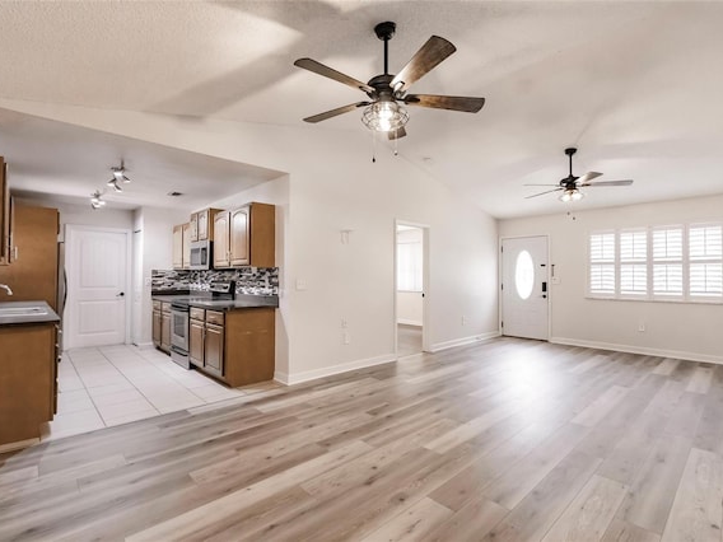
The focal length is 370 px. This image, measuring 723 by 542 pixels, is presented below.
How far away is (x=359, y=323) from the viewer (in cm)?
503

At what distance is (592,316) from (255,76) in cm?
647

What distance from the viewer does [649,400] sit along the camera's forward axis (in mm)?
3756

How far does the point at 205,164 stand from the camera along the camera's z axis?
4.02 meters

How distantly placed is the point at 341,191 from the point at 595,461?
3.78 meters

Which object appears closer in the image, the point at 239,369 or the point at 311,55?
the point at 311,55

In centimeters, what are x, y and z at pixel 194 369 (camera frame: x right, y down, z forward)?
(-217, 128, 490)

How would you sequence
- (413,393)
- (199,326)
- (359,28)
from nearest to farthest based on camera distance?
(359,28) < (413,393) < (199,326)

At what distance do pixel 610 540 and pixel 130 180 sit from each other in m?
5.59

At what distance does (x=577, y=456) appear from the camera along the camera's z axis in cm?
260

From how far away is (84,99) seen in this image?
2.91 metres

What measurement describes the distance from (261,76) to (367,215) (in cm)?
246

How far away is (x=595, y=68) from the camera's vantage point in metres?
3.05

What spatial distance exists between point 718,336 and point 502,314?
3260 mm

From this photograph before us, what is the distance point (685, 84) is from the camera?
313 cm

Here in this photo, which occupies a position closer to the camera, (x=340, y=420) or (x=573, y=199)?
(x=340, y=420)

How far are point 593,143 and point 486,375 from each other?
305 centimetres

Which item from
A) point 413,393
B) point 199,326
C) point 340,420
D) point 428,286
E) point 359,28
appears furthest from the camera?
point 428,286

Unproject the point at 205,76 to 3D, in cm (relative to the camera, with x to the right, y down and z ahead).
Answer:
(-117, -146, 284)

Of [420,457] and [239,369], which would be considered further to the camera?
[239,369]

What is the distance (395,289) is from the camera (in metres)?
5.46

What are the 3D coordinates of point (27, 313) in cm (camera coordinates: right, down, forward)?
(-298, 38, 341)

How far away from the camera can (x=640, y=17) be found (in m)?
2.45
